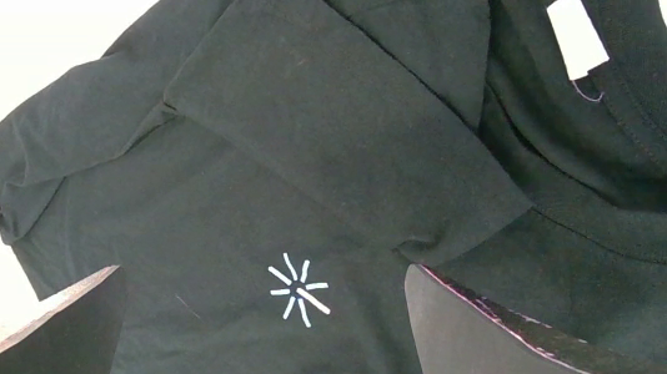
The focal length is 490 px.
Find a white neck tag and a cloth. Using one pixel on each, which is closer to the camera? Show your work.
White neck tag: pixel (582, 49), depth ≈ 19.3 cm
Cloth: pixel (307, 126), depth ≈ 29.6 cm
Depths: 19.3 < 29.6
Closer: white neck tag
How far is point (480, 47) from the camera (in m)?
0.22
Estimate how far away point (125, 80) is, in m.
0.40
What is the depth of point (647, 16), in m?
0.18
